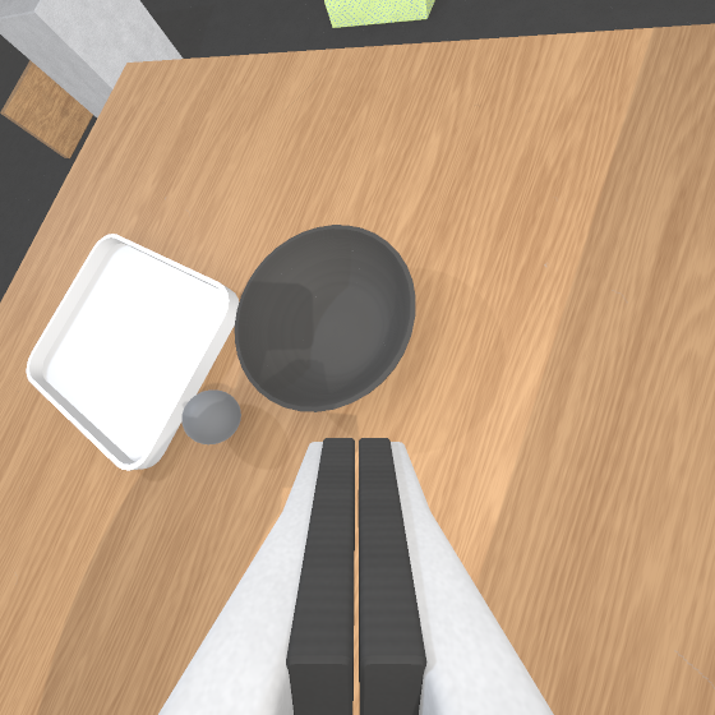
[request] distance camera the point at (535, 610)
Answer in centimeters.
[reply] 16.7 cm.
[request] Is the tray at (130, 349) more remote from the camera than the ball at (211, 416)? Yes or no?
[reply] Yes.
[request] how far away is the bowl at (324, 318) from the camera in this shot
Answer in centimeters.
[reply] 24.2 cm.
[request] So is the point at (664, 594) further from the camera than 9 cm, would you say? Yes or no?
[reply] Yes.
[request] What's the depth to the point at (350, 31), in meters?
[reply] 1.287 m.
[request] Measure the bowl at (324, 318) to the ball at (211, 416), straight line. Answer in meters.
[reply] 0.106 m.
